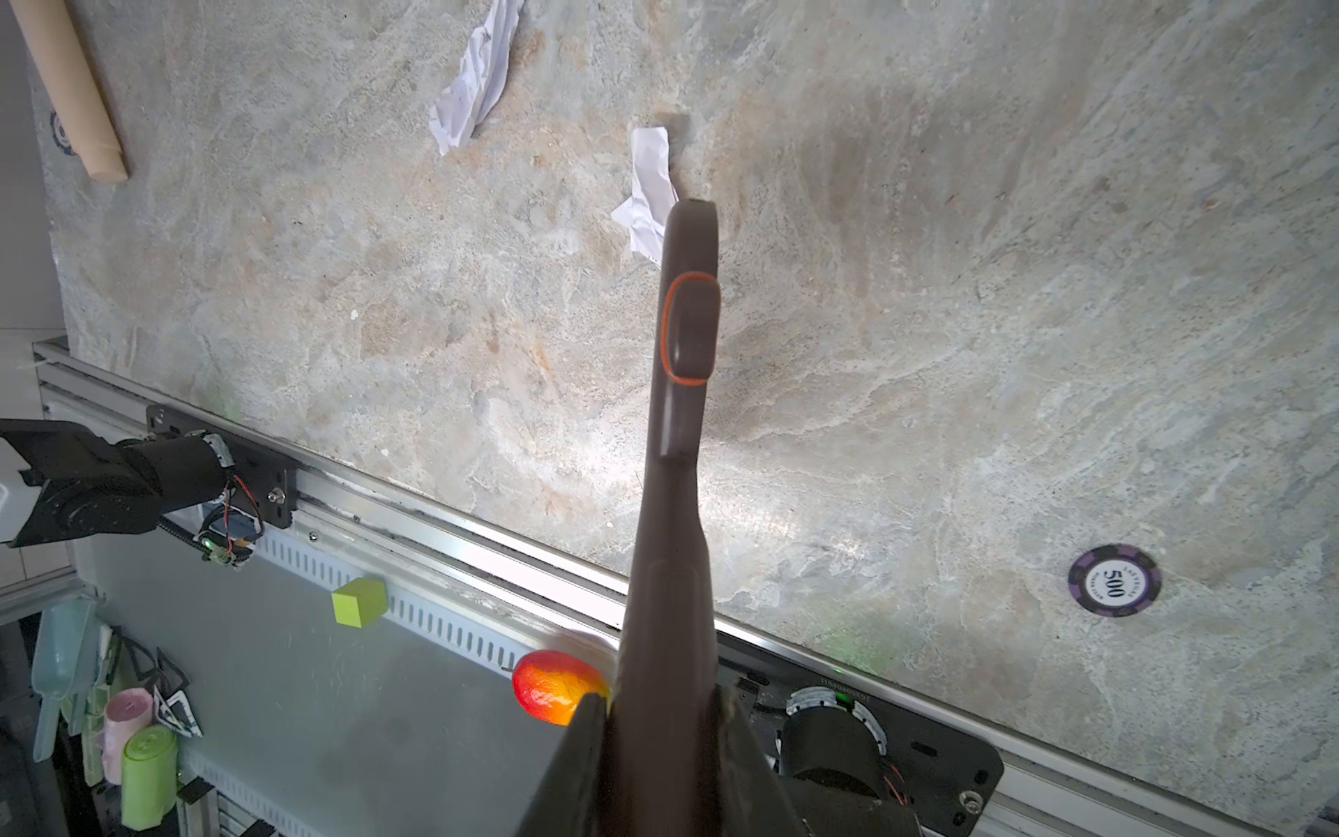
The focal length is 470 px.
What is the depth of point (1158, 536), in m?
0.252
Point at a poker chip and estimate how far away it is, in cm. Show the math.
Pixel: (1113, 573)
Edges: (1115, 544), (1115, 616)
Size in the image = 616 - 544 = 72 px
Physical size ≈ 4.0 cm
Distance = focal length · physical size / size in the image = 470 · 4.0 / 72 = 26.1 cm
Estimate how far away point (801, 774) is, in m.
0.270
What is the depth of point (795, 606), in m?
0.326
